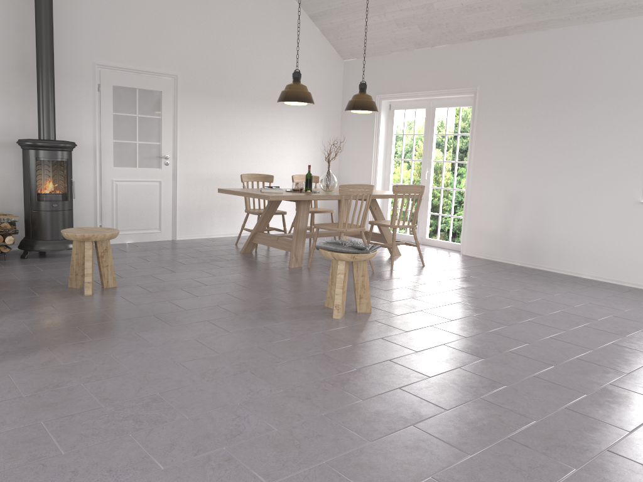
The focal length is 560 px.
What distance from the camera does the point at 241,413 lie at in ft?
8.08

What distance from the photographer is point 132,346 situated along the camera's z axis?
10.6 ft

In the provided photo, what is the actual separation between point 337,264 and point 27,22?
431 centimetres

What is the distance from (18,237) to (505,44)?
5.88 meters

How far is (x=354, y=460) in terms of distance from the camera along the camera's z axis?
211 cm

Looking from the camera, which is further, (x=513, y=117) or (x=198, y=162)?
(x=198, y=162)

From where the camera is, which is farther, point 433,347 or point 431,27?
point 431,27

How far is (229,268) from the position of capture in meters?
5.57

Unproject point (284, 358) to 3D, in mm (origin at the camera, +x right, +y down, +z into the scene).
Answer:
(-208, 667, 3153)

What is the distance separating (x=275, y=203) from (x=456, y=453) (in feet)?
14.8

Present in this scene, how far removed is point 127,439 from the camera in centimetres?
220

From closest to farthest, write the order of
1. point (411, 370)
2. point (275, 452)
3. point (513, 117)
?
point (275, 452) < point (411, 370) < point (513, 117)

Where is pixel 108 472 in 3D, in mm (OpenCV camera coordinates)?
(-751, 817, 1962)

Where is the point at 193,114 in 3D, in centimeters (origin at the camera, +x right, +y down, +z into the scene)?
(-163, -162, 711)

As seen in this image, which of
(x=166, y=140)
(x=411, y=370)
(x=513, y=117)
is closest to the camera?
(x=411, y=370)

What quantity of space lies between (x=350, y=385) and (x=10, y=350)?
1888mm

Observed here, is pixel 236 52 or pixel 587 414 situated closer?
pixel 587 414

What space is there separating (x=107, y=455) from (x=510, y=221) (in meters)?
5.53

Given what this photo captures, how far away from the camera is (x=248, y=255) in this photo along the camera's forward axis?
20.7ft

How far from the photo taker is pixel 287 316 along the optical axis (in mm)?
3983

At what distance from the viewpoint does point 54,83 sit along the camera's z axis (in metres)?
5.64

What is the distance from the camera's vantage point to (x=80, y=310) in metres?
3.88

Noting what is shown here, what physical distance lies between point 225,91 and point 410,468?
620 centimetres
